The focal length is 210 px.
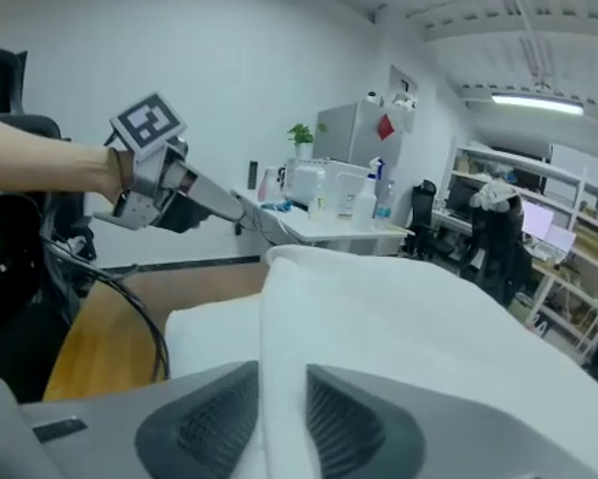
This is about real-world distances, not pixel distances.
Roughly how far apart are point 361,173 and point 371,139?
63.9cm

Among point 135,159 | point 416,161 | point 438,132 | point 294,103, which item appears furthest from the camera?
point 438,132

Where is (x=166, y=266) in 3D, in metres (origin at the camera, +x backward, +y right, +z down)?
(-1.538, -1.121, 0.213)

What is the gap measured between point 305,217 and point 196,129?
3.744ft

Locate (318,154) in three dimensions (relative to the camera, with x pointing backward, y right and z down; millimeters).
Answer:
(-1748, 176, -738)

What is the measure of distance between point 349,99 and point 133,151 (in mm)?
2163

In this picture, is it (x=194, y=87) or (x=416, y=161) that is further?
(x=416, y=161)

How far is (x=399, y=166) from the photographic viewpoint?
84.76 inches

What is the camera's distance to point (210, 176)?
1.516 meters

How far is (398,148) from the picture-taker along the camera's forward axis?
1.568m

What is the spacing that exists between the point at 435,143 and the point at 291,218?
2952mm

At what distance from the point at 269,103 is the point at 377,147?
91.0 cm

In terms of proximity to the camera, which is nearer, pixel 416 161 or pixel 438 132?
pixel 416 161

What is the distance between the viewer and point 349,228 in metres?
0.847

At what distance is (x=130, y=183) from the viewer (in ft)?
0.622

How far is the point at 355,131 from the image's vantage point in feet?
4.485

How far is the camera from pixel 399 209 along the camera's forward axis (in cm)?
239.8

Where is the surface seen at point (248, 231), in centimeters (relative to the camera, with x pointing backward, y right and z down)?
(-182.5, -44.9, -7.9)

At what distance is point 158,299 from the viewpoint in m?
0.331

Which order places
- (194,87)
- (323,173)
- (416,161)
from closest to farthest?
(323,173)
(194,87)
(416,161)

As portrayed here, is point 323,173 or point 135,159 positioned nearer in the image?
point 135,159

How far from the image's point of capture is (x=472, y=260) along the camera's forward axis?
1526 mm

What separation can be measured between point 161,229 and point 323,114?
165.1 centimetres
